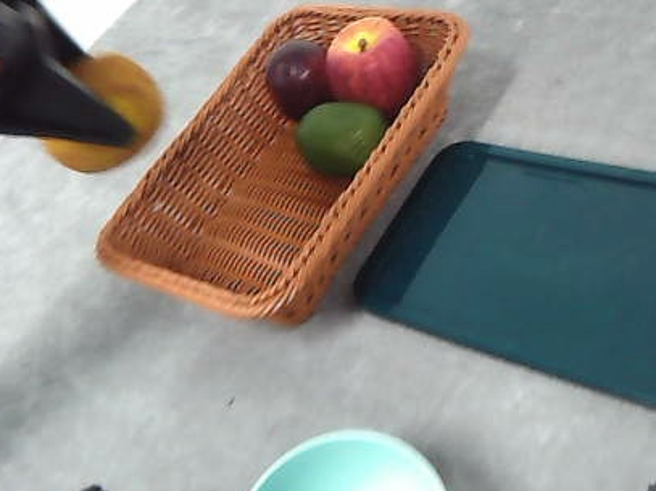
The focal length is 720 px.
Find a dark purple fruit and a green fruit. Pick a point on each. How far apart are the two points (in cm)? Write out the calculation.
Dark purple fruit: at (298, 73), depth ~ 57.0 cm
Green fruit: at (340, 137), depth ~ 52.3 cm
Gap in the image plane ~ 7.2 cm
Depth gap = 57.0 - 52.3 = 4.7 cm
Total distance = sqrt(gap in the image plane**2 + depth gap**2) = sqrt(7.2**2 + 4.7**2) = 8.6 cm
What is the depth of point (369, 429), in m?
0.45
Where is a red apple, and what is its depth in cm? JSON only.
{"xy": [371, 63], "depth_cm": 53.2}
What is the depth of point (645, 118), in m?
0.52
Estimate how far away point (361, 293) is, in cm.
50.9
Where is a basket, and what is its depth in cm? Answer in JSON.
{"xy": [282, 158], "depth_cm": 60.7}
